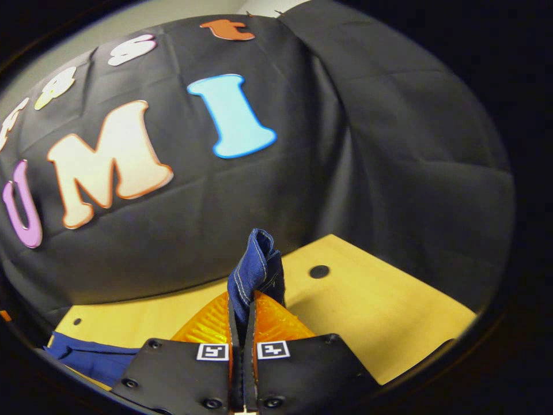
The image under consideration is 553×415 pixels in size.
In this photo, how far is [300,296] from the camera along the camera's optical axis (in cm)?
37.8

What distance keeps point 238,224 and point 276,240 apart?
13.0cm

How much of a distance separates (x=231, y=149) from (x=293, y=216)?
277 millimetres

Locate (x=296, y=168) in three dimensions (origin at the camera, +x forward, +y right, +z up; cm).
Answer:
(52.5, 6.2, 12.7)

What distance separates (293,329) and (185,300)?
0.466 metres

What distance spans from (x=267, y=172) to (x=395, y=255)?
674 mm

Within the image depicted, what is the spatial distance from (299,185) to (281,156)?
0.109 meters

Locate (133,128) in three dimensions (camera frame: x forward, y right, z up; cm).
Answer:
(32.8, -35.6, 24.4)

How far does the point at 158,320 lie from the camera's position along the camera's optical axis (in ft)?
1.033

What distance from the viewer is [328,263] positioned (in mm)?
487

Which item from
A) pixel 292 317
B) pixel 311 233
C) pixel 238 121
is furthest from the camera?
pixel 311 233

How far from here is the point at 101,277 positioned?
318 millimetres

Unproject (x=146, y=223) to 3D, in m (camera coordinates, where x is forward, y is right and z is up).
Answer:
(0.366, -0.313, -0.045)

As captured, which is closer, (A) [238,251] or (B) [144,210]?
(B) [144,210]

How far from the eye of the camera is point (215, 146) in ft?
1.378

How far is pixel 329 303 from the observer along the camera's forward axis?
13.24 inches

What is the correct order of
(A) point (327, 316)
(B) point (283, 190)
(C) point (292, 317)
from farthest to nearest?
(B) point (283, 190) → (A) point (327, 316) → (C) point (292, 317)

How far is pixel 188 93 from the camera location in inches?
14.87

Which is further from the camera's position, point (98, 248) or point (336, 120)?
point (336, 120)

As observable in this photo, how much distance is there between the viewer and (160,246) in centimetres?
38.8

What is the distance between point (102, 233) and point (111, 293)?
252 millimetres

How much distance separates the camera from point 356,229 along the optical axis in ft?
2.271

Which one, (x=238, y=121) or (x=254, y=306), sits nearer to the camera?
(x=254, y=306)
